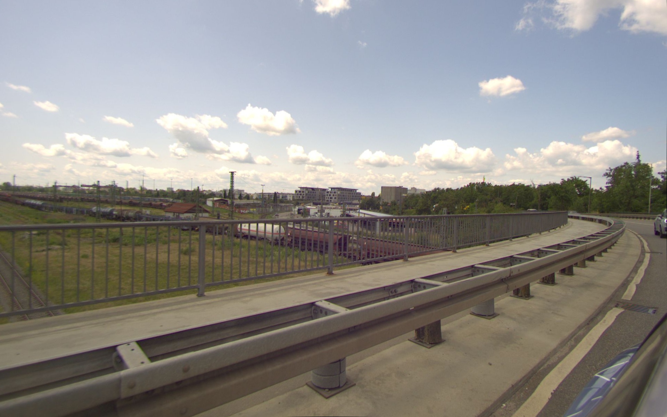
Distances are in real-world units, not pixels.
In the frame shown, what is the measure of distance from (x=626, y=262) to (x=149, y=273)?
148 ft

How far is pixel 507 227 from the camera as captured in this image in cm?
1229

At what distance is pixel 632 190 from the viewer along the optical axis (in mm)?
61661

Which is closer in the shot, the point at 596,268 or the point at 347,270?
the point at 596,268

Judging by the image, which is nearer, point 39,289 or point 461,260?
point 461,260

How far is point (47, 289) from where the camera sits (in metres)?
34.3

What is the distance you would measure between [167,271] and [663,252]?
45.6 m

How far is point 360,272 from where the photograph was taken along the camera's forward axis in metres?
45.8

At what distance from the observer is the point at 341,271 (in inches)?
1809

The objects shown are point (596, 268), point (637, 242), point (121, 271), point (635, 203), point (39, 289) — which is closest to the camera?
point (596, 268)

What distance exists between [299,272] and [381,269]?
1087cm

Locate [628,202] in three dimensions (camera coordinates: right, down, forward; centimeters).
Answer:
(5384, -41, 6193)

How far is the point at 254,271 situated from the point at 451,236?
1542 inches

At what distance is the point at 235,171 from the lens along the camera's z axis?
215ft

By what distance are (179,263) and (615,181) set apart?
79741 mm

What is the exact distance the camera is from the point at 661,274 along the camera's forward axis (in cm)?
760

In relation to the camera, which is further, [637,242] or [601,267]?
[637,242]

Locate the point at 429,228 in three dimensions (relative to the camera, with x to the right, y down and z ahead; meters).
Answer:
(2.48, 0.58, 8.54)

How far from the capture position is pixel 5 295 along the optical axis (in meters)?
33.1

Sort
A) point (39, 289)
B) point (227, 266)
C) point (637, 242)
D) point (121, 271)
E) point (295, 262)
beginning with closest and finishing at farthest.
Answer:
point (637, 242), point (39, 289), point (121, 271), point (227, 266), point (295, 262)

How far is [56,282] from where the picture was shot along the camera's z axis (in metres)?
37.2

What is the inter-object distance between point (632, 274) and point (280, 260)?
46.2 meters

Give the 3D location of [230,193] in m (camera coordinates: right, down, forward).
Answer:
(-18.75, -2.01, 65.74)
